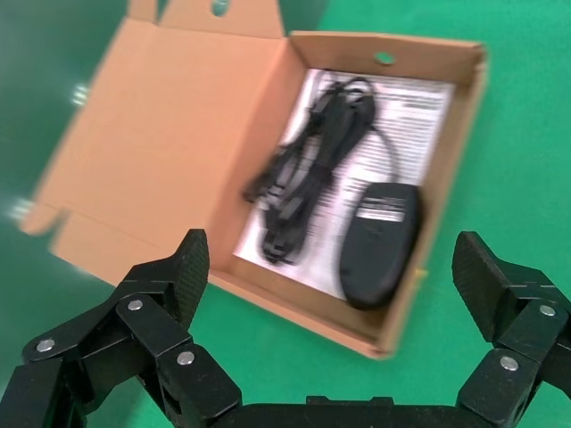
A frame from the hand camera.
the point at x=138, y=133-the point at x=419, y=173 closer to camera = point at x=419, y=173
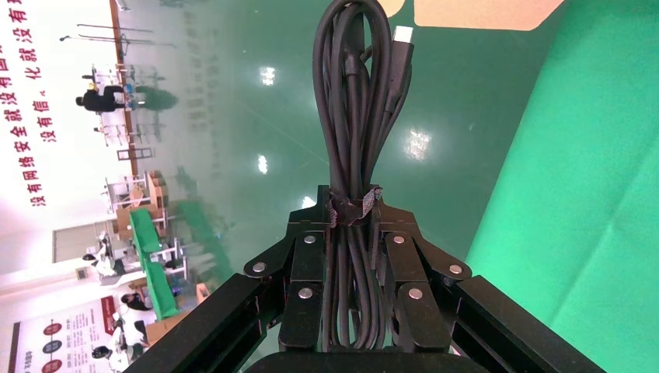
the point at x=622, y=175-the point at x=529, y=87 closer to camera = point at x=622, y=175
